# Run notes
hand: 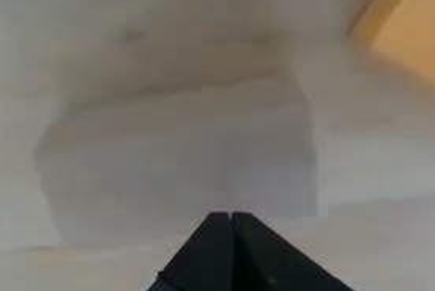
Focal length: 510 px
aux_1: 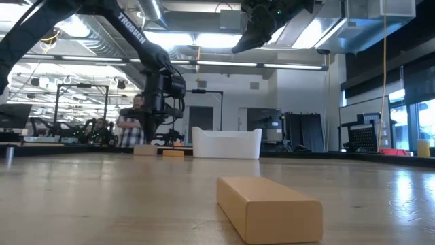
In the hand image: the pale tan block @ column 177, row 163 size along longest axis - 79mm
